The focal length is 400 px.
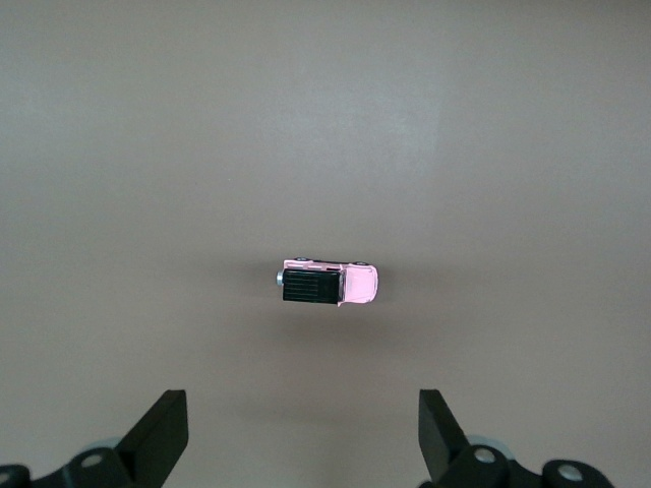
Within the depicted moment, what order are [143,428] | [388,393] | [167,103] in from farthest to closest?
[388,393] > [167,103] > [143,428]

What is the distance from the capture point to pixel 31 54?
52.5 cm

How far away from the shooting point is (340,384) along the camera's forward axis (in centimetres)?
57.1

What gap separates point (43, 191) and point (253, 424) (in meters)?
0.454

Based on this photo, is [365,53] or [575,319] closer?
[365,53]

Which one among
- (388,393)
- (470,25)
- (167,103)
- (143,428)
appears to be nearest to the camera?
(143,428)

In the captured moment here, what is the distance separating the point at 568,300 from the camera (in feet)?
1.750

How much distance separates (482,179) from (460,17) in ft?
0.665

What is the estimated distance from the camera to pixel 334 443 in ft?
1.923

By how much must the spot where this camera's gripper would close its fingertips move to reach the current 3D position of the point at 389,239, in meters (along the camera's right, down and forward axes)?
(0.092, -0.074, 0.372)

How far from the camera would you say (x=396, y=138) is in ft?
1.687

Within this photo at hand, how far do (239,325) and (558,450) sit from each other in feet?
1.631

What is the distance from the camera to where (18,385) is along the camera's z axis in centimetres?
60.4

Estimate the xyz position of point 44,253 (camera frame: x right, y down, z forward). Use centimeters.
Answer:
(-41.4, 0.8, 56.8)

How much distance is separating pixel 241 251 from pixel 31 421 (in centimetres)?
43.9

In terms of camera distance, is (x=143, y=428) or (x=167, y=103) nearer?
(x=143, y=428)

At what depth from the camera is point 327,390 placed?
1.883 ft

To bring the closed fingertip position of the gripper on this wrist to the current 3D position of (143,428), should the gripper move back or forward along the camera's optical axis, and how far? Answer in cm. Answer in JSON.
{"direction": "back", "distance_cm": 4.4}

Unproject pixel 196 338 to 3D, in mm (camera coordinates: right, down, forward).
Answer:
(-192, 131, 573)

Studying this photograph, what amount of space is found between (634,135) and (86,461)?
63.1 cm

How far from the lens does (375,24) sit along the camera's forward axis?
494 millimetres

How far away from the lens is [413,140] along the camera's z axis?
0.513m

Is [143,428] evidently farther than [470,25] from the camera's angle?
No

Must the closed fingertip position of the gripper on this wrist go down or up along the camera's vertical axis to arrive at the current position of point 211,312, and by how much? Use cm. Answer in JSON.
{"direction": "down", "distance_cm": 3.0}

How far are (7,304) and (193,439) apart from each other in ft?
1.129

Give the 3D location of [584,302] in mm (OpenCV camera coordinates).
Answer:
(348, 74, 533)

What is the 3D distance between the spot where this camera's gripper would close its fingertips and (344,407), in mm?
447
